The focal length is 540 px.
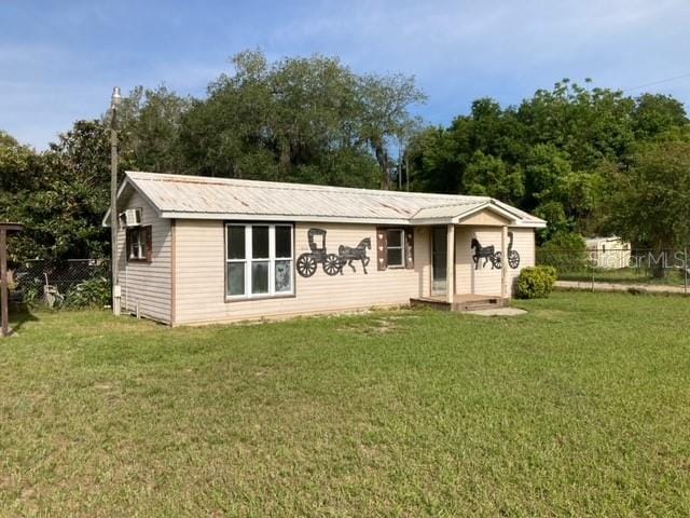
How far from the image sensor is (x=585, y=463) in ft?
12.6

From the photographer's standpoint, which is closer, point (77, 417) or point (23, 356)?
point (77, 417)

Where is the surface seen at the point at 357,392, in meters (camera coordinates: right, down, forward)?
(0.13, 1.41, 5.69)

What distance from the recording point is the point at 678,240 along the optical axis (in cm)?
1977

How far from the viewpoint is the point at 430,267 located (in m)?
14.6

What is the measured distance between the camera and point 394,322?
440 inches

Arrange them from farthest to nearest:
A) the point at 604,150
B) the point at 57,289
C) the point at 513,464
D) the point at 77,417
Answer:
1. the point at 604,150
2. the point at 57,289
3. the point at 77,417
4. the point at 513,464

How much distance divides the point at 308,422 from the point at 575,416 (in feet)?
7.87

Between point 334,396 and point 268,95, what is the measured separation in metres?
28.0

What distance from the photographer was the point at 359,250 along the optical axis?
13.2 m

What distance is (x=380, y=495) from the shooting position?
3.42 metres

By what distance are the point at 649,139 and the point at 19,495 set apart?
45047 millimetres

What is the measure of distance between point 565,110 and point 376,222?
34446mm

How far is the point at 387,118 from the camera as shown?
36781mm

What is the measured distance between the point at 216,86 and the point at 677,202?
25577 mm

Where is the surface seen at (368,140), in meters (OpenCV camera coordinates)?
(1.55, -7.89, 35.94)

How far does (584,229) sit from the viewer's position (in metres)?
32.9

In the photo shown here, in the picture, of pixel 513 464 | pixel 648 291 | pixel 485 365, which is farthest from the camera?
pixel 648 291

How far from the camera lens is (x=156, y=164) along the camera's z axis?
30.5 m

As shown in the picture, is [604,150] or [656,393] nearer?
[656,393]

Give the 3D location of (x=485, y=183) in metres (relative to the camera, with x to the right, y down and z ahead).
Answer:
(9.42, -5.02, 36.00)

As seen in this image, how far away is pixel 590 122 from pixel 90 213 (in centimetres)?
3752

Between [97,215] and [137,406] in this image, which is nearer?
[137,406]
